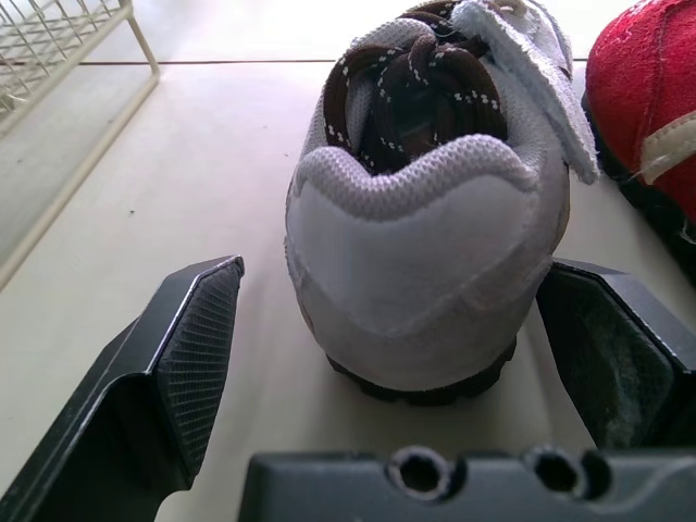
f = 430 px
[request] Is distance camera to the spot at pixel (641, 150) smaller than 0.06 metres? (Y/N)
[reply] N
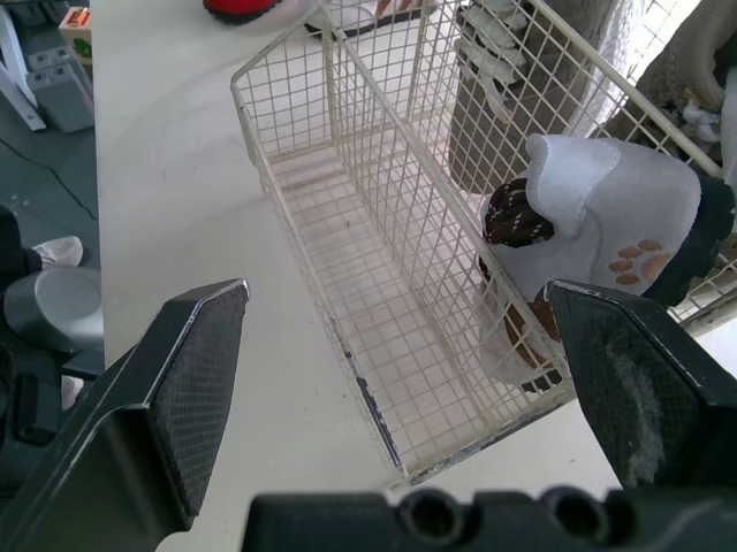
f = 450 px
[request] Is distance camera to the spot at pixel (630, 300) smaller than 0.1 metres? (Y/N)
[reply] Y
